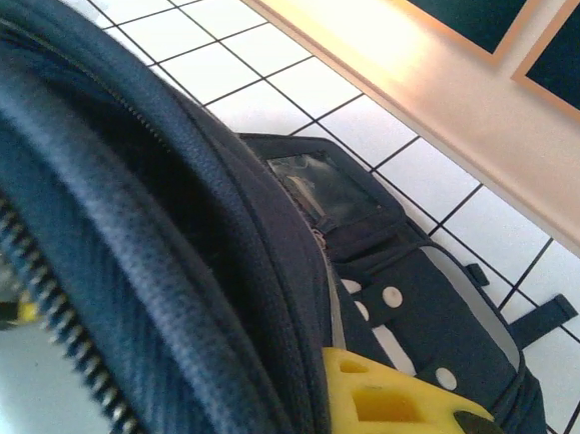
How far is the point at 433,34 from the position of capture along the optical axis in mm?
481

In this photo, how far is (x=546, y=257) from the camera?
0.44 m

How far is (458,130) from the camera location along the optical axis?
51.7 cm

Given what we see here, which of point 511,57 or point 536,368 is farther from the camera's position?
point 511,57

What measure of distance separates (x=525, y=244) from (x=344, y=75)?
326mm

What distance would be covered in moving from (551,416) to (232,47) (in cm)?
56.7

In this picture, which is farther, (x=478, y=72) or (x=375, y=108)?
(x=375, y=108)

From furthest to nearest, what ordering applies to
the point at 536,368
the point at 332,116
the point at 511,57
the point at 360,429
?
the point at 332,116 → the point at 511,57 → the point at 536,368 → the point at 360,429

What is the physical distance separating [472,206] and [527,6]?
8.38 inches

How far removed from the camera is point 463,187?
0.48 meters

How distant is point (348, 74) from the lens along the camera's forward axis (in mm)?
570

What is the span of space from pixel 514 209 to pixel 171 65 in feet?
1.54

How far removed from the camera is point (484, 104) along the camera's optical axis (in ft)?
1.57

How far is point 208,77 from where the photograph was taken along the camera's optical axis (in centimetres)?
52.2

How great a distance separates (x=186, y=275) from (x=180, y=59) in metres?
0.55

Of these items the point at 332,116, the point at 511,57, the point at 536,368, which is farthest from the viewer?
the point at 332,116

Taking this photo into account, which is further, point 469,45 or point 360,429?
point 469,45

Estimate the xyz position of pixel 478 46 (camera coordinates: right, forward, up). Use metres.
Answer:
(0.216, 0.452, 0.196)

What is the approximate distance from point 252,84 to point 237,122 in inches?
3.04

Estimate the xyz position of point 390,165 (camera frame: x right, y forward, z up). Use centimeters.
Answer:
(12.2, 48.0, 6.2)

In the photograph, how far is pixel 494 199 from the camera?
474 mm

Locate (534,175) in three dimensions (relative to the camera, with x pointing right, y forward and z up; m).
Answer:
(0.296, 0.473, 0.050)

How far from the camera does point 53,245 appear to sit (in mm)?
46
